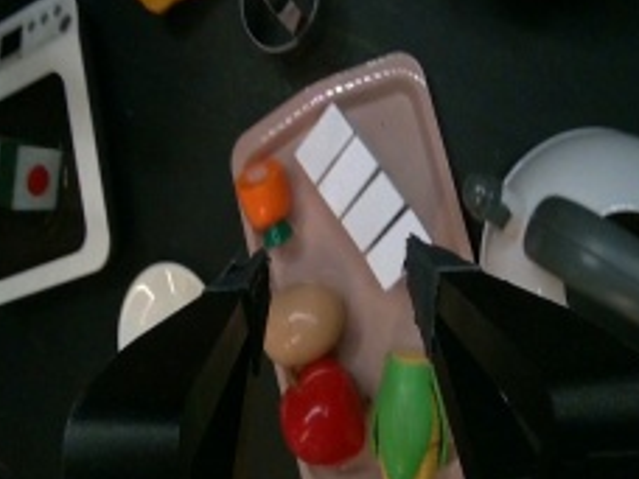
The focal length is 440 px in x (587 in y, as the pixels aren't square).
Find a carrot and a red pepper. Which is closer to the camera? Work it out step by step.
Carrot: pixel (264, 200), depth: about 32.2 cm
Red pepper: pixel (326, 413), depth: about 29.3 cm
Compare the depths: 29.3 < 32.2
Closer: red pepper
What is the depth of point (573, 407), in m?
0.071
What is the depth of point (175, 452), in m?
0.070
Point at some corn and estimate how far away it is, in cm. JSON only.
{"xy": [413, 413], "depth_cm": 27.3}
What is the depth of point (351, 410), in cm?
29.8
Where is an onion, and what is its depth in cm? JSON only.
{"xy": [306, 326], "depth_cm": 29.8}
